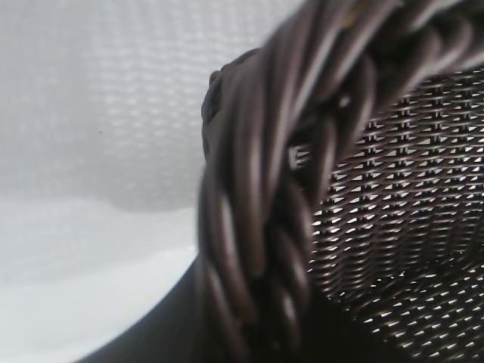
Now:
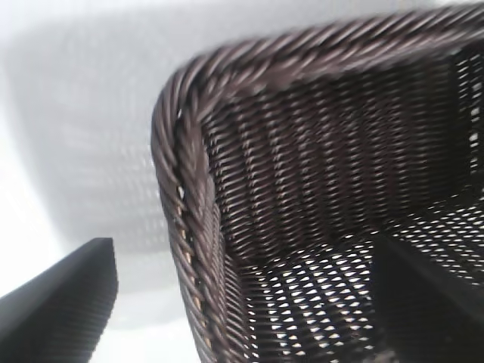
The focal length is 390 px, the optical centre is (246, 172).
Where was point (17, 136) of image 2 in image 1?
out of view
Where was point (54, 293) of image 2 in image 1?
on the gripper
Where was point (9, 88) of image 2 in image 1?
out of view
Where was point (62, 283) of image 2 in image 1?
on the gripper
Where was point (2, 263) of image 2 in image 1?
out of view
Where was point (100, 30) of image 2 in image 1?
out of view
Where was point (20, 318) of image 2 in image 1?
on the gripper
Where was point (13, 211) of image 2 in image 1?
out of view
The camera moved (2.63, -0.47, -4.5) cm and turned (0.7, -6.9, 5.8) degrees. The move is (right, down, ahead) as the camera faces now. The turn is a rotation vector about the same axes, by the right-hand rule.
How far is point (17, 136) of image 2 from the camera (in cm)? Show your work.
Match in image 1: out of view, so can't triangulate
Estimated depth ~ 24.4 cm
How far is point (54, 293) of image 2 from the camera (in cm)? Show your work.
Match in image 1: it moves with the camera, so can't triangulate
Estimated depth ~ 8.5 cm
